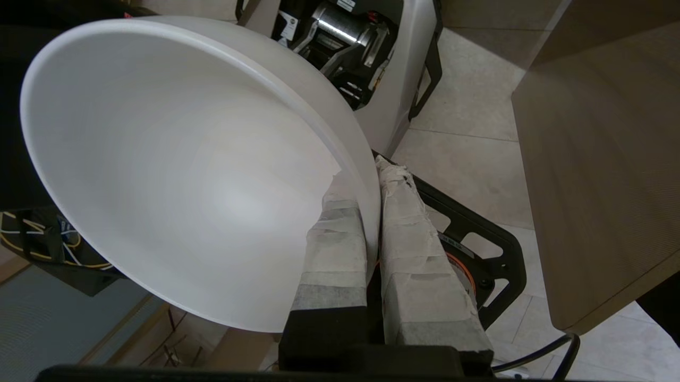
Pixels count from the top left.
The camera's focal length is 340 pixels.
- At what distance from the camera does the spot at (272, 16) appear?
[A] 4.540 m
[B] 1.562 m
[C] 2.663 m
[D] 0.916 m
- D
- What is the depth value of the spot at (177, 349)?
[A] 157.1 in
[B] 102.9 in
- B
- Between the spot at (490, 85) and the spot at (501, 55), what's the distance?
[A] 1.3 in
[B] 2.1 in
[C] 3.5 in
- C
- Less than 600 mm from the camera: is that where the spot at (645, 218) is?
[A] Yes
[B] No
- A
